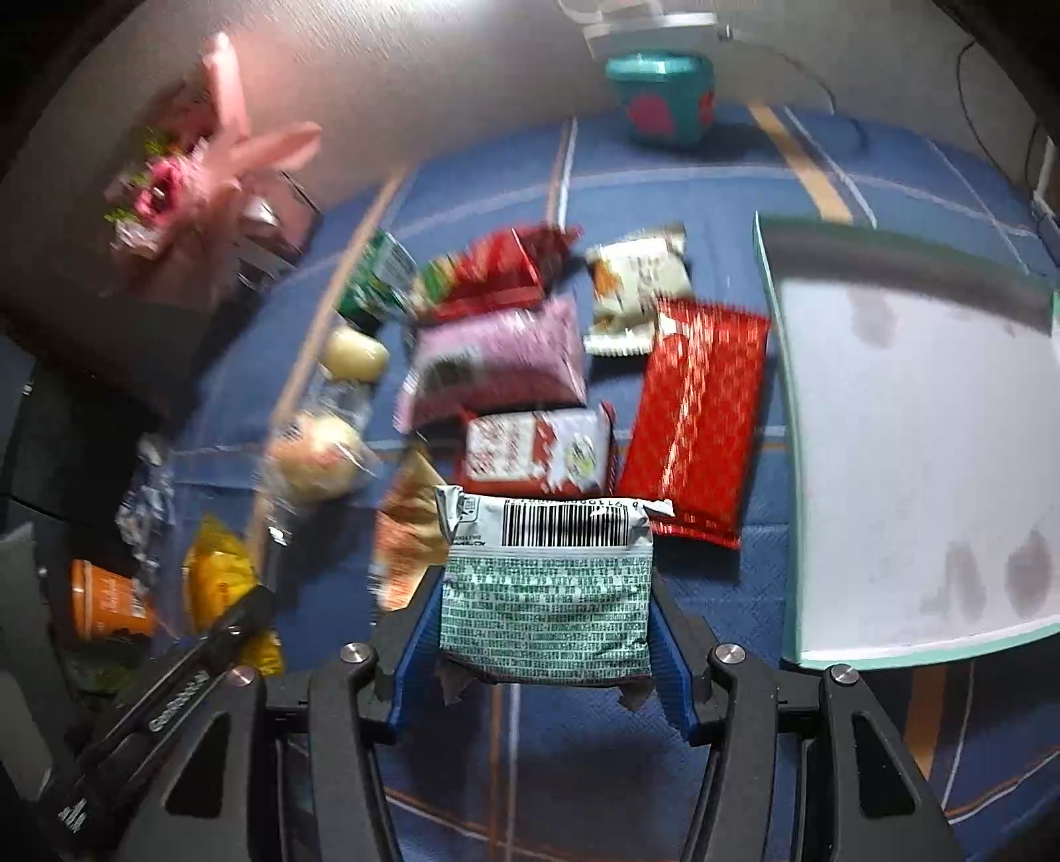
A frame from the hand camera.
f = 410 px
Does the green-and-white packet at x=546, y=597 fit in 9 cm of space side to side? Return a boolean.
True
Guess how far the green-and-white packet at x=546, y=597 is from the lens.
About 0.098 m
